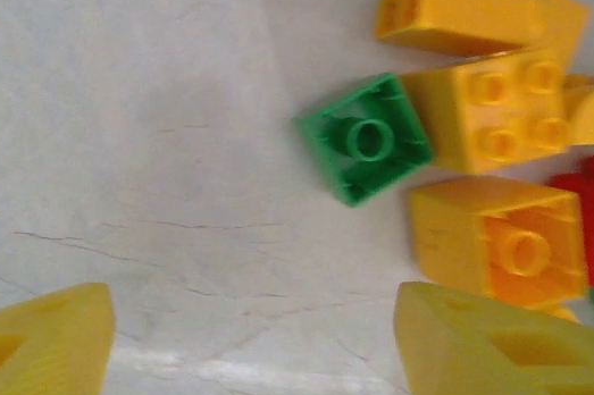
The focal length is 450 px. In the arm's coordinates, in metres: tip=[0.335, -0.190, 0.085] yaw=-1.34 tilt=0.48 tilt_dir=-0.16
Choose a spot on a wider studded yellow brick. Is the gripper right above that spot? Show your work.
Wider studded yellow brick: at (490, 111)
Going straight down, the gripper lands at: (217, 237)
Offset right in the picture: about 0.072 m
Offset up in the picture: about 0.042 m
Picture right, in the arm's axes = (cos(yaw), sin(yaw)) = (cos(-1.34), sin(-1.34)) = (0.229, -0.973)
Picture up, in the arm's axes = (-sin(yaw), cos(yaw)) = (0.973, 0.229)
Move = offset right * picture right + offset up * picture up = 0.072 * (0.229, -0.973) + 0.042 * (0.973, 0.229) = (0.057, -0.060) m
New position = tip + move = (0.335, -0.190) + (0.057, -0.060) = (0.392, -0.250) m
Distance to move = sqrt(0.057^2 + (-0.060)^2) = 0.083 m
Lined up (within 0.02 m)? 0.083 >= 0.02, so no
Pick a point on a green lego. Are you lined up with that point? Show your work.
Green lego: at (366, 137)
Going straight down, the gripper lands at: (217, 237)
Offset right in the picture: about 0.047 m
Offset up in the picture: about 0.034 m
Picture right, in the arm's axes = (cos(yaw), sin(yaw)) = (cos(-1.34), sin(-1.34)) = (0.229, -0.973)
Picture up, in the arm's axes = (-sin(yaw), cos(yaw)) = (0.973, 0.229)
Move = offset right * picture right + offset up * picture up = 0.047 * (0.229, -0.973) + 0.034 * (0.973, 0.229) = (0.044, -0.038) m
New position = tip + move = (0.335, -0.190) + (0.044, -0.038) = (0.379, -0.228) m
Distance to move = sqrt(0.044^2 + (-0.038)^2) = 0.058 m
Lined up (within 0.02 m)? 0.058 >= 0.02, so no
